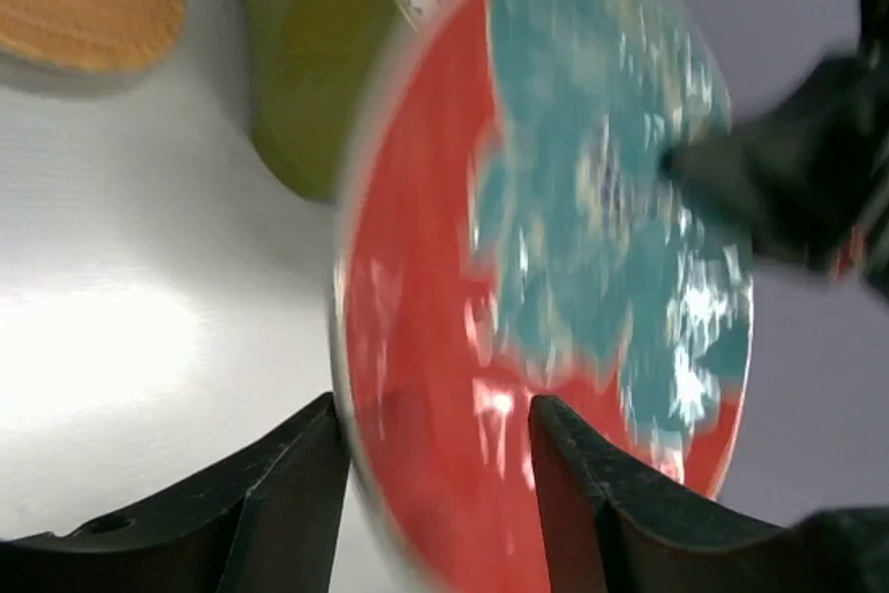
lateral delta fingertips to the orange woven-look plate @ (76, 4)
Report lengths in cm. left by 21.8 cm
To center the gripper on the red-and-teal plate @ (522, 258), go left or right? right
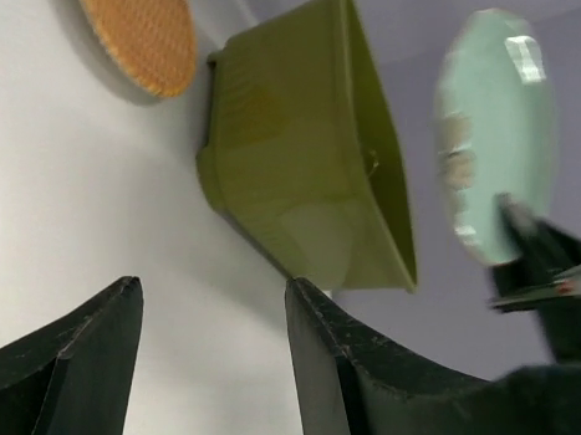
lateral delta fingertips to the olive plastic bin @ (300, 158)
Report lengths in cm. right by 7.1 cm
To center the gripper on the mint green plate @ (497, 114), go left or right? right
